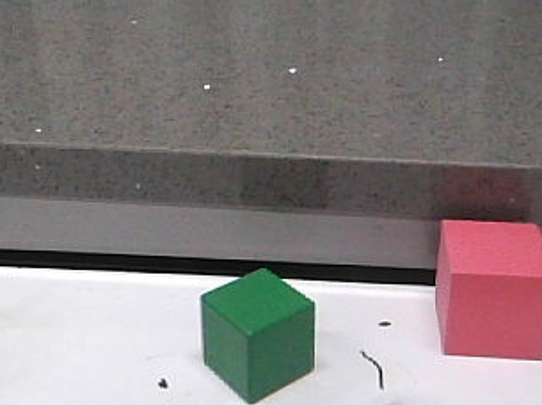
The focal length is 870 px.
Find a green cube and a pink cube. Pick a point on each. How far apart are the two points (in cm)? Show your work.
Green cube: at (255, 318), depth ≈ 48.0 cm
Pink cube: at (496, 276), depth ≈ 49.8 cm
Difference in the image plane ≈ 13.9 cm
Depth difference = 49.8 - 48.0 = 1.8 cm
Distance = √(difference in the image plane² + depth difference²) = √(13.9² + 1.8²) = 14.0 cm
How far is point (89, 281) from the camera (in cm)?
59.4
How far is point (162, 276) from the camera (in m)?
0.601
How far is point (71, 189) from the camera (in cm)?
58.4
